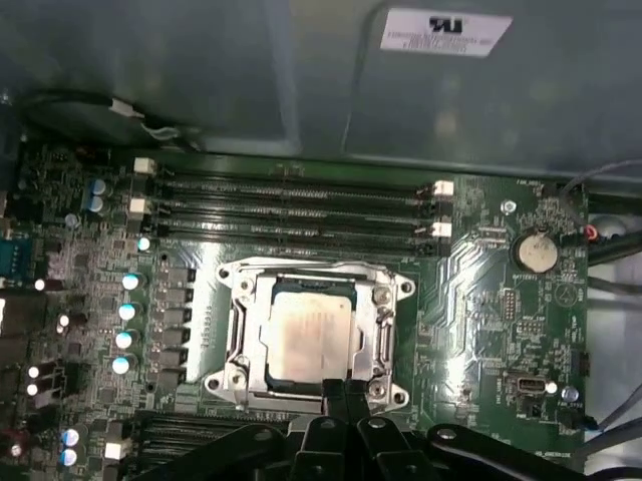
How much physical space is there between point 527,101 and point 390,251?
0.095 metres

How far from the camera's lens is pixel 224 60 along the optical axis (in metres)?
0.127

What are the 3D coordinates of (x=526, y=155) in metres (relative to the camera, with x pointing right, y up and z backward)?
(0.098, 0.042, -0.186)

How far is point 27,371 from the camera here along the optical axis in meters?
0.198

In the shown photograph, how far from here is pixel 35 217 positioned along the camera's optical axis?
7.98 inches

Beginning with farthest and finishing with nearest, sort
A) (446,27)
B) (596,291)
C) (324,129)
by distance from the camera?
(596,291)
(324,129)
(446,27)

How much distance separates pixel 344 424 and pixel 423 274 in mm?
110

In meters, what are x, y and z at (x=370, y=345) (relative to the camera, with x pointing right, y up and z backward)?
(0.026, -0.049, -0.196)

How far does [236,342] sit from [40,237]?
117 mm

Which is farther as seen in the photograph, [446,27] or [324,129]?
[324,129]

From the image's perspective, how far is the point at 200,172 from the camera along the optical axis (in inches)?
8.20

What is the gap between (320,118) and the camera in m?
0.163

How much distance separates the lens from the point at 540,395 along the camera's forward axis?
0.201m

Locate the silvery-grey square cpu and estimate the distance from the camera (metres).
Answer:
(306, 336), 0.195 metres

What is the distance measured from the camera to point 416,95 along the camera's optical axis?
13.7 cm

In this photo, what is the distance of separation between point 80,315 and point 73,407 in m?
0.047

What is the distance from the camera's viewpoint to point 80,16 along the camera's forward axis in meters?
0.110

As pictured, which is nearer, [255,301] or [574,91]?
[574,91]
